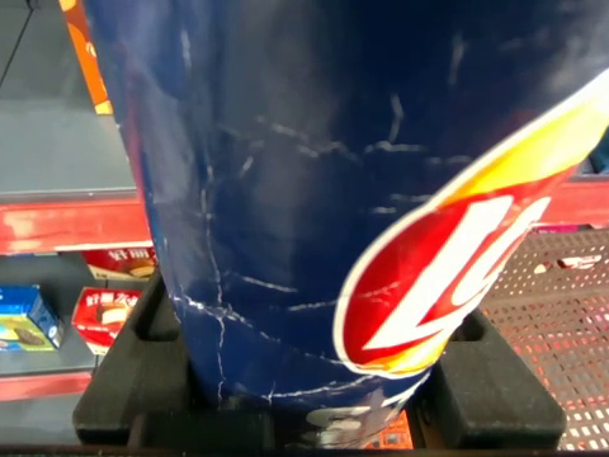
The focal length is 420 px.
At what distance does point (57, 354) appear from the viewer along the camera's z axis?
586 millimetres

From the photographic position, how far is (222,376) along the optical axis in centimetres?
7.1

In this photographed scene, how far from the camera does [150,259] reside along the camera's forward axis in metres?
0.622

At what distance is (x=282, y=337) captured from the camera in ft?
0.200

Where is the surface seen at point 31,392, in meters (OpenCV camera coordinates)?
(-0.404, 0.244, 0.577)

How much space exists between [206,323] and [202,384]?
0.020 metres

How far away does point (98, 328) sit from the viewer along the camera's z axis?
21.04 inches

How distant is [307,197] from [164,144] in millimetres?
17

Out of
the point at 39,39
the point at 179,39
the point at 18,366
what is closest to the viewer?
the point at 179,39

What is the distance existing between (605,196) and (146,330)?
1.476 ft

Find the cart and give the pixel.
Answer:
[598, 343]

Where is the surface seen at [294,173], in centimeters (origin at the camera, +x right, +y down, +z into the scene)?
(-0.1, -0.6, 4.3)

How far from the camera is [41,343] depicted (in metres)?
0.572

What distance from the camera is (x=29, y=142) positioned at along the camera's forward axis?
0.324 m

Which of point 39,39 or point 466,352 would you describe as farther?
point 39,39

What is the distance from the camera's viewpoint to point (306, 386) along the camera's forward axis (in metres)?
0.069

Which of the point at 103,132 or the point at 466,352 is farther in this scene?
the point at 103,132
